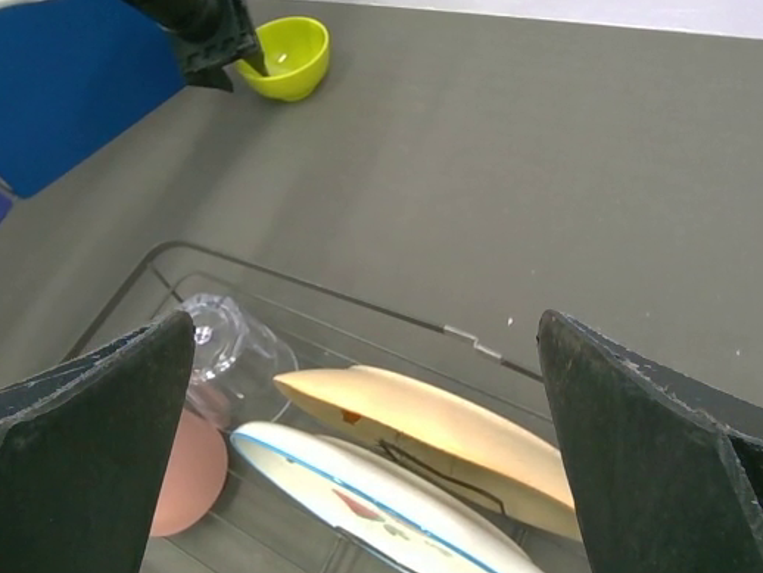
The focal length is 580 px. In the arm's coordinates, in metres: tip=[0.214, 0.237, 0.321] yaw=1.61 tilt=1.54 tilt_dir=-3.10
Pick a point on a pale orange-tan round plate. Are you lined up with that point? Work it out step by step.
Pale orange-tan round plate: at (423, 426)
Going straight down, the gripper lands at: (460, 553)
Offset right in the image ≈ 0.001 m
Offset up in the image ≈ 0.012 m
Image right, in the arm's axes = (cos(yaw), sin(yaw)) = (cos(1.61), sin(1.61)) = (-0.039, 0.999)
Image up, in the arm's axes = (-sin(yaw), cos(yaw)) = (-0.999, -0.039)
Move = offset right × image right + offset up × image up = 0.001 × (-0.039, 0.999) + 0.012 × (-0.999, -0.039) = (-0.012, 0.001) m
New position = tip + move = (0.214, 0.237) + (-0.012, 0.001) = (0.202, 0.238) m
Length of the move = √((-0.012)² + 0.001²) = 0.012 m
Lined up (within 0.02 m)? 0.012 < 0.02, so yes
